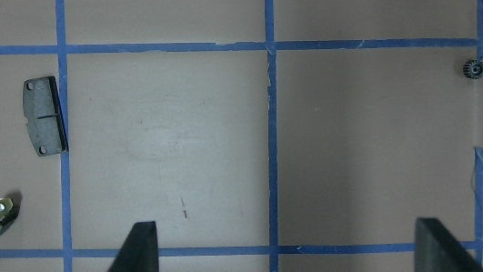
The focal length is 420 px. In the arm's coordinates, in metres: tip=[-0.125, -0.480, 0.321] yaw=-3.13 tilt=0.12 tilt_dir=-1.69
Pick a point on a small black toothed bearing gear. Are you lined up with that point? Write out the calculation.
Small black toothed bearing gear: at (473, 68)
Spot straight below the gripper: (259, 128)
Error right in the picture ≈ 0.244 m
Error up in the picture ≈ 0.065 m
Picture right, in the arm's axes = (cos(yaw), sin(yaw)) = (cos(-3.13), sin(-3.13)) = (-1.000, -0.012)
Picture up, in the arm's axes = (-sin(yaw), cos(yaw)) = (0.012, -1.000)
Move = error right * picture right + error up * picture up = 0.244 * (-1.000, -0.012) + 0.065 * (0.012, -1.000) = (-0.243, -0.068) m
Goal = tip + move = (-0.125, -0.480) + (-0.243, -0.068) = (-0.368, -0.548) m
Length of the move = sqrt((-0.243)^2 + (-0.068)^2) = 0.252 m
Lined up (within 0.02 m)? 0.252 >= 0.02, so no
